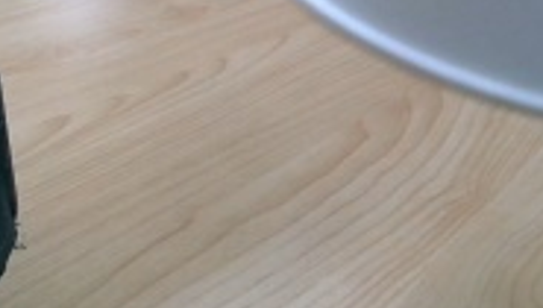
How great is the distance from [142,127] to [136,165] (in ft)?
0.10

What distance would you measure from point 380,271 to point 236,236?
0.06m

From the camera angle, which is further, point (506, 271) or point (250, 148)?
point (250, 148)

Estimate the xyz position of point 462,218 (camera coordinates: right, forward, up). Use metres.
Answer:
(0.093, 0.318, -0.031)

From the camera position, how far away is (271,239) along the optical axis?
0.922ft

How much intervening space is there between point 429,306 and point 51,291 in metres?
0.15

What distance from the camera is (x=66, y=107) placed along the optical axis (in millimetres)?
330

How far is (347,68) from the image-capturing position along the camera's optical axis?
42.4cm

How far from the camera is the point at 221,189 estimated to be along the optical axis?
30.1cm

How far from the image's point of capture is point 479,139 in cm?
38.2

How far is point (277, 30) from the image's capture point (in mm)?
453

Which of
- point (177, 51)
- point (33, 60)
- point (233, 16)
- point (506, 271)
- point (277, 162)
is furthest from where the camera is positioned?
point (233, 16)

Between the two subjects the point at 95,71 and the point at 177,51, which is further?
the point at 177,51

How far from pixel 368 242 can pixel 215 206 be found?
7.0 cm

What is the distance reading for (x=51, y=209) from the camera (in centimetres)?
26.9

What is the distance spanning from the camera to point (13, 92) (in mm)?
332

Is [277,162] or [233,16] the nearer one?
[277,162]

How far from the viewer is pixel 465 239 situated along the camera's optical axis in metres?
0.31

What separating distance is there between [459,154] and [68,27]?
25.1cm

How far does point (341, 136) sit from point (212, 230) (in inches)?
4.32

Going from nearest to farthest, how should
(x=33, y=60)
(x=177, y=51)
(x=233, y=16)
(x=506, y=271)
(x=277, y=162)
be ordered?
(x=506, y=271)
(x=277, y=162)
(x=33, y=60)
(x=177, y=51)
(x=233, y=16)

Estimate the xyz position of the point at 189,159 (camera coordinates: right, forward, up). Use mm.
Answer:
(-40, 313, -2)

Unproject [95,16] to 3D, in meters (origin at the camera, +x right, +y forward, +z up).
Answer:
(-0.119, 0.420, 0.093)
